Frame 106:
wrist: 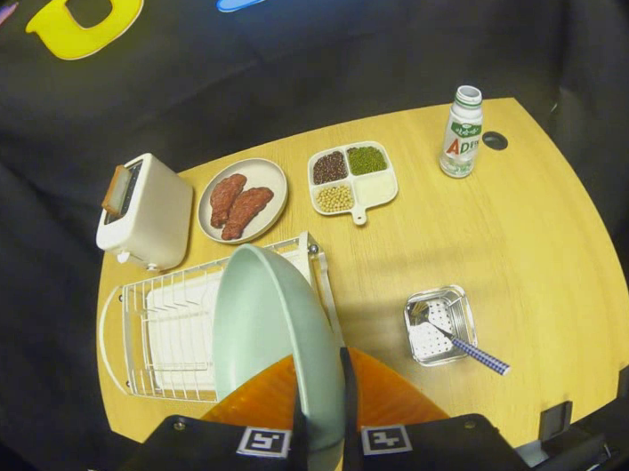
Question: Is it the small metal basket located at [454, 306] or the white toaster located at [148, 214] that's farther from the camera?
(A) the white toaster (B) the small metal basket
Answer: A

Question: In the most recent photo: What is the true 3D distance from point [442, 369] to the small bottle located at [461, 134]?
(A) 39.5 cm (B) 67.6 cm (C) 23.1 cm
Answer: A

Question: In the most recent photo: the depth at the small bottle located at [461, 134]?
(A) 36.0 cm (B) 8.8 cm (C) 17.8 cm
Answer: A

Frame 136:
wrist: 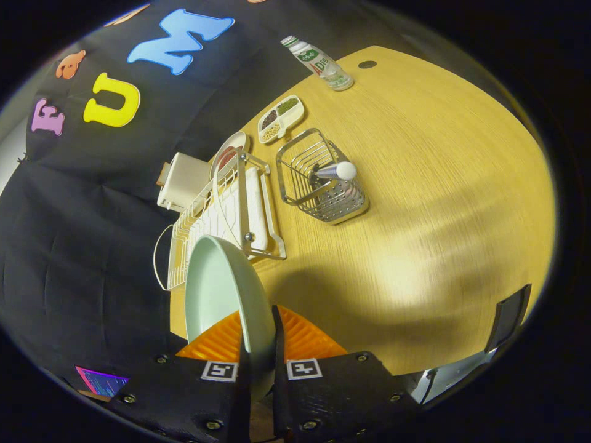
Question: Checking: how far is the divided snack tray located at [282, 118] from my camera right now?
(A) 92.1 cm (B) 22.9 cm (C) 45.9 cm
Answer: C

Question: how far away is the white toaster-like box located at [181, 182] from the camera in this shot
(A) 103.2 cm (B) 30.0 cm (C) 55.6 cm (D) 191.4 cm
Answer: C

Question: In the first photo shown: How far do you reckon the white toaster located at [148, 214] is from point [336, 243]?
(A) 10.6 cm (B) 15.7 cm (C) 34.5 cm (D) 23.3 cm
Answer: C

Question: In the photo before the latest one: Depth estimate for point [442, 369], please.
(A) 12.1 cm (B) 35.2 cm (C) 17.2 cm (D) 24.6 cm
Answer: B

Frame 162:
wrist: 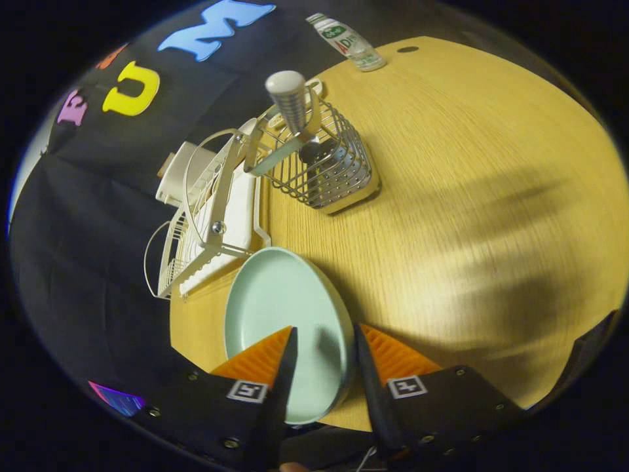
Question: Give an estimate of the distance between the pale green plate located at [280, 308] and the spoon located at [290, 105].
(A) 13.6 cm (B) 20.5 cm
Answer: B

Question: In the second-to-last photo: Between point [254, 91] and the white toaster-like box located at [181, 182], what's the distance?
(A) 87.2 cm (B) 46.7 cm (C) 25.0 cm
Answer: B

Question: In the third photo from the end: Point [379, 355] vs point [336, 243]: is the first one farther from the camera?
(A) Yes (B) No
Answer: B

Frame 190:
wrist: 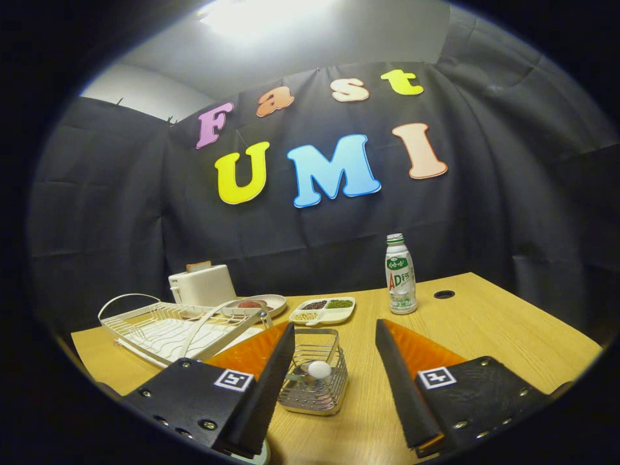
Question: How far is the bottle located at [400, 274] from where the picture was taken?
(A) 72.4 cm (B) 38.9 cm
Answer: B

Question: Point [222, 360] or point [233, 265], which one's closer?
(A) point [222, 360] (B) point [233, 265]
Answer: A

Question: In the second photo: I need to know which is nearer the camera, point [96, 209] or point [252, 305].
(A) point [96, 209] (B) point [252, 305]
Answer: B

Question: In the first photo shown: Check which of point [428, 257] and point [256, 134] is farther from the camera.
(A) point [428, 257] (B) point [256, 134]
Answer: B

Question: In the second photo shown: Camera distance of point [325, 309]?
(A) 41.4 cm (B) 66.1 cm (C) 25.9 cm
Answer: C

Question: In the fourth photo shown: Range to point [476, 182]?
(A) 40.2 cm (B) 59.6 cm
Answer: B

